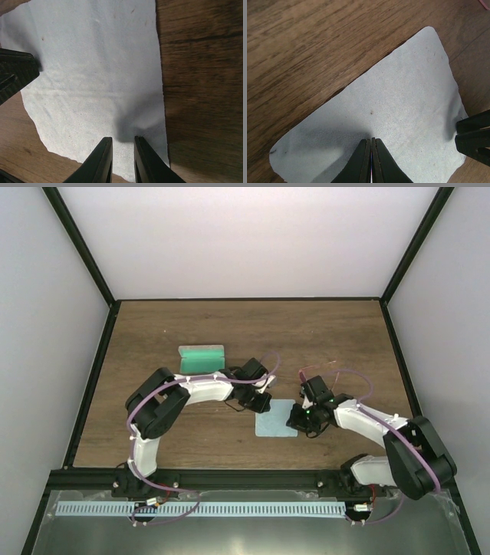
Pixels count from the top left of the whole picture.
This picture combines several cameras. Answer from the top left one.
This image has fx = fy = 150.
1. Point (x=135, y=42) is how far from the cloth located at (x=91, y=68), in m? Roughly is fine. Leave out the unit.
0.03
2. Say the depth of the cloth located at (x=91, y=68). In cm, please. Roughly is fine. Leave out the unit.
9
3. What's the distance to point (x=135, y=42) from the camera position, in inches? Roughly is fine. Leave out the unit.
3
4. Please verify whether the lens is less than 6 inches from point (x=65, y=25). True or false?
true
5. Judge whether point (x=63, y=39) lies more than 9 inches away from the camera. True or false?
false
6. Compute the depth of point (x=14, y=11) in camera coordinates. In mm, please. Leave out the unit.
105
